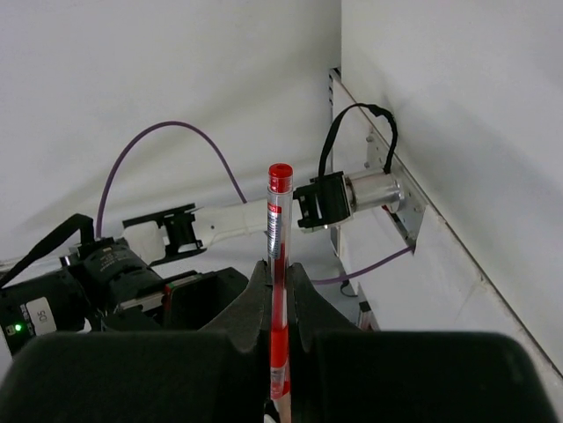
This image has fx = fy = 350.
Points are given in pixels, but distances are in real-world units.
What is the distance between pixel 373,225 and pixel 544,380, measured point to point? The straight-line distance between pixel 373,225 and pixel 544,380 is 43.2 centimeters.
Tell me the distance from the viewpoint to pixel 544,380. The distance from the camera to pixel 544,380 is 34.6 centimeters.
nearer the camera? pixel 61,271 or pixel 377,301 In the depth comparison of pixel 61,271 and pixel 377,301, the closer one is pixel 61,271.
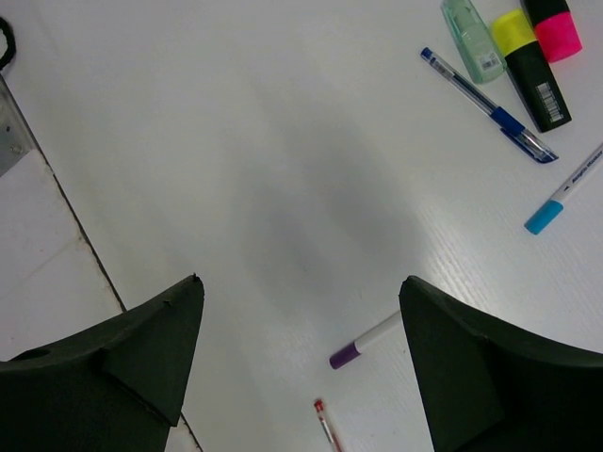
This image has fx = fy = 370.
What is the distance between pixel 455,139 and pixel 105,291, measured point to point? The straight-line distance between pixel 455,139 and pixel 105,291 is 39.8 centimeters.
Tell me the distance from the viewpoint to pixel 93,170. The distance from the camera to pixel 93,170 is 42.2 centimeters.
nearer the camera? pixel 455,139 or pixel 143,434 In the depth comparison of pixel 455,139 and pixel 143,434, the closer one is pixel 143,434.
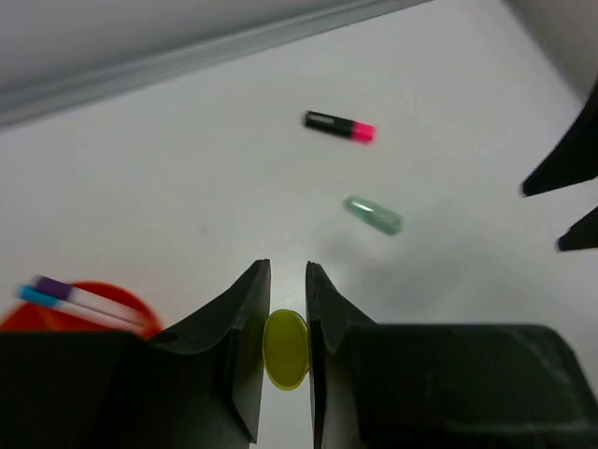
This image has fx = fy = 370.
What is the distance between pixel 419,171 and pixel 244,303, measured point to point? The straight-line distance between pixel 419,171 and pixel 244,303 is 51.3 centimeters.
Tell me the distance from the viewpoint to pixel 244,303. The distance from the camera to pixel 244,303 is 9.8 centimeters.
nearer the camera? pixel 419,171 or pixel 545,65 In the depth comparison of pixel 419,171 and pixel 545,65, the closer one is pixel 419,171.
